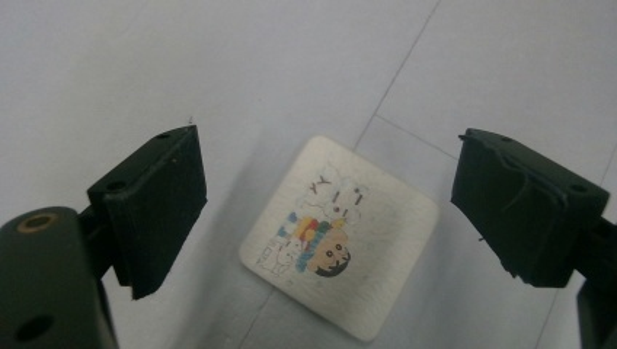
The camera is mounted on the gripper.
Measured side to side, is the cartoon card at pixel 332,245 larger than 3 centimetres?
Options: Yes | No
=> Yes
